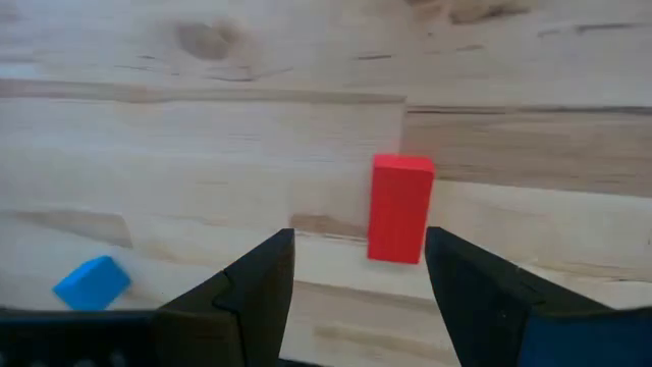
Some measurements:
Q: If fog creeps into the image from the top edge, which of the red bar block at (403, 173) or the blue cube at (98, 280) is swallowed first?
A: the red bar block
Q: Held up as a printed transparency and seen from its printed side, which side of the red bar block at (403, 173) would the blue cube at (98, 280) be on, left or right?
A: left
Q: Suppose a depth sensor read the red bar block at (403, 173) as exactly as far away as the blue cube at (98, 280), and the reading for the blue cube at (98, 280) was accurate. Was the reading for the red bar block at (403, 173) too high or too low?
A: too high
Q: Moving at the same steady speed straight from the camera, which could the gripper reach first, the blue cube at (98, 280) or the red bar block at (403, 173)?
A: the red bar block
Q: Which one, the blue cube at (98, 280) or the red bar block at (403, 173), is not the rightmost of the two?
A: the blue cube
